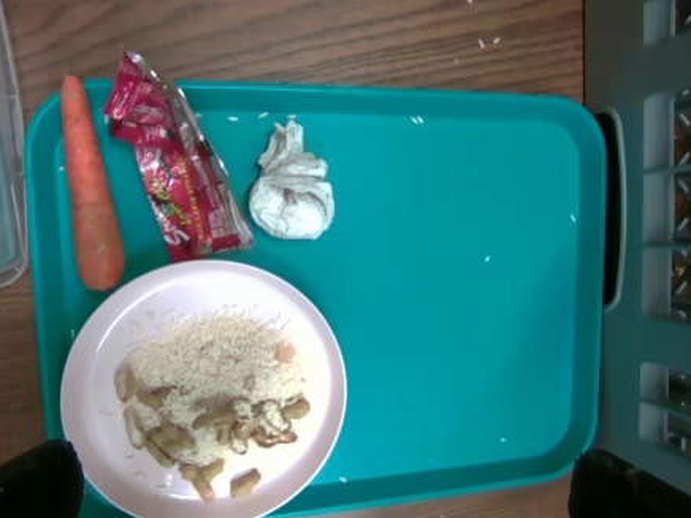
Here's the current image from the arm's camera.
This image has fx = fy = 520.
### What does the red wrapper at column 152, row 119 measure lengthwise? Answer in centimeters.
My estimate is 12.3 cm.

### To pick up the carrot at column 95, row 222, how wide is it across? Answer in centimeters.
About 2.2 cm, judging by the image.

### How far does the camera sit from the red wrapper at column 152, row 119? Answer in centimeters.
Looks like 29.8 cm.

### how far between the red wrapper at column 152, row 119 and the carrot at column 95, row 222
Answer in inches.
The distance is about 2.8 in.

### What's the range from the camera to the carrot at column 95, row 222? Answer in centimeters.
Looks like 30.9 cm.

